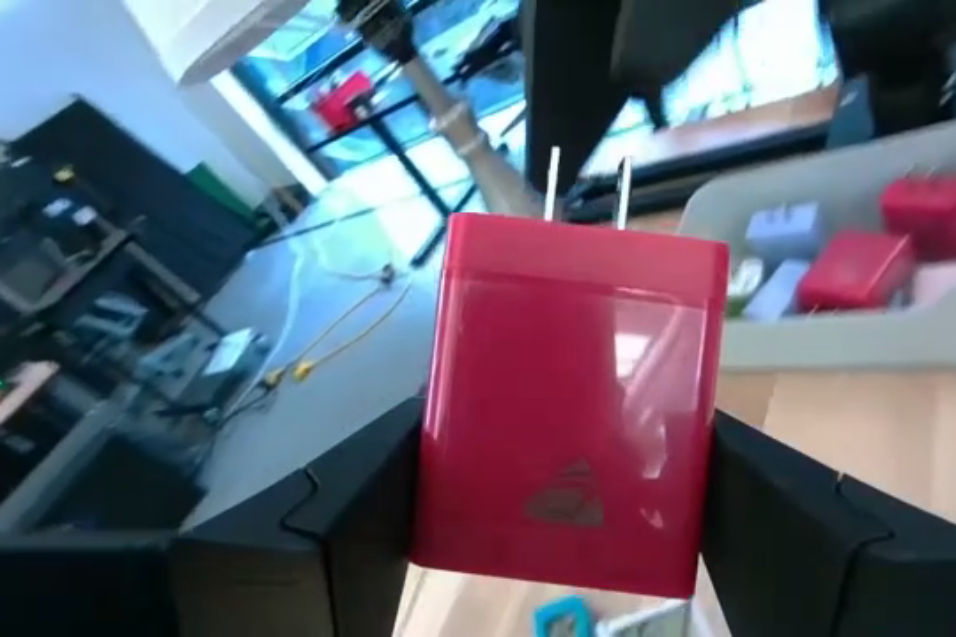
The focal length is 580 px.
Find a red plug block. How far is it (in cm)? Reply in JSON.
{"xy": [570, 416], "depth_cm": 8.8}
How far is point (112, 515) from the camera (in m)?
2.369
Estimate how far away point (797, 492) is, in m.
0.069
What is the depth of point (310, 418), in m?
2.568
